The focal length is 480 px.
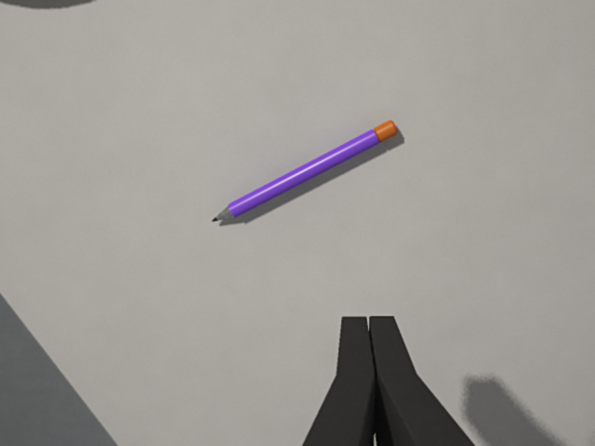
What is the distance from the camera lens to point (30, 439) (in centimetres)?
127.3

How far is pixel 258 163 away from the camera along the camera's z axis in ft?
0.773

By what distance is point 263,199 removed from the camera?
23.2cm

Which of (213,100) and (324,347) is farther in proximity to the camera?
(324,347)

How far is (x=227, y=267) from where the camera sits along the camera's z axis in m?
0.252

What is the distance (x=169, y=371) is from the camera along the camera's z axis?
0.272m

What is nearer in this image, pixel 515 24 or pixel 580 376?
pixel 515 24

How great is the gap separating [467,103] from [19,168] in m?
0.218

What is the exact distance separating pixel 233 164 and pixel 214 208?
24 millimetres

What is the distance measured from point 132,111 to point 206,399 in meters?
0.159

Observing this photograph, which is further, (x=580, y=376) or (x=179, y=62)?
(x=580, y=376)

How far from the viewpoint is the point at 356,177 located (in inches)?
9.21

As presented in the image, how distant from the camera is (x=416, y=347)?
0.257 meters

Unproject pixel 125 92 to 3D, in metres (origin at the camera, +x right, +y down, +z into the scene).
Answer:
(-0.080, -0.061, 0.231)

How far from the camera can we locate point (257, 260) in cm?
25.0

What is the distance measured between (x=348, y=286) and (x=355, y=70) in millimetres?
107

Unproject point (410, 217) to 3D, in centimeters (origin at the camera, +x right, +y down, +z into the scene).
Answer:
(5.6, -0.3, 23.7)
